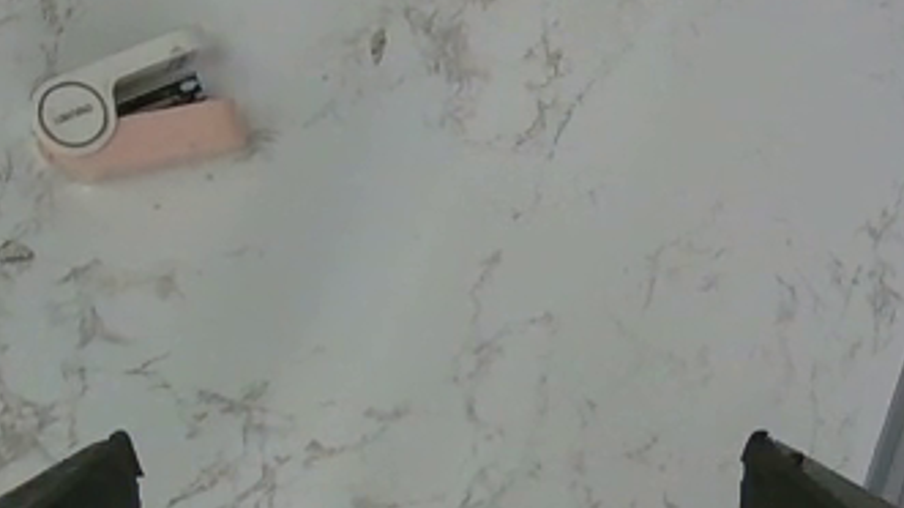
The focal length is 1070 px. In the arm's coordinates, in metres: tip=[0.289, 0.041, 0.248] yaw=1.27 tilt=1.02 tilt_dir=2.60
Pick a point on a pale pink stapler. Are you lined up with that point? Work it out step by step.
Pale pink stapler: pixel (135, 110)
Where the gripper would land if lowered straight down: (194, 449)
Gap right in the image ≈ -0.025 m
Gap up in the image ≈ 0.110 m
Image right, in the arm's axes = (cos(yaw), sin(yaw)) = (cos(1.27), sin(1.27)) = (0.296, 0.955)
Image up, in the arm's axes = (-sin(yaw), cos(yaw)) = (-0.955, 0.296)
Move = gap right × image right + gap up × image up = -0.025 × (0.296, 0.955) + 0.110 × (-0.955, 0.296) = (-0.112, 0.009) m
Goal = tip + move = (0.289, 0.041) + (-0.112, 0.009) = (0.177, 0.050) m
Distance to move = √((-0.112)² + 0.009²) = 0.112 m
Lined up (within 0.02 m)? 0.112 ≥ 0.02, so no
